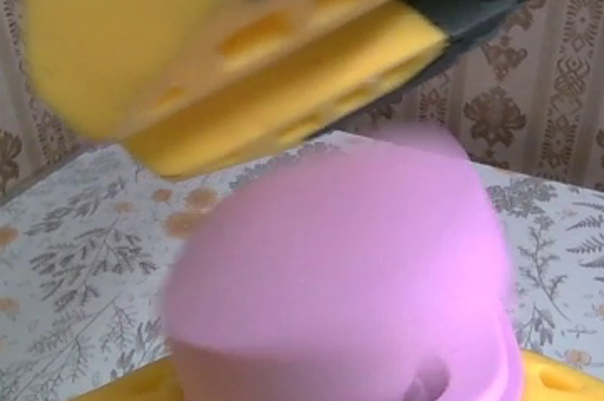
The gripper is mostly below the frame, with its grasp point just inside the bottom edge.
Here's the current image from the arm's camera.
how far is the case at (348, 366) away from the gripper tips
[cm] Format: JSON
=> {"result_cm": 3.3}
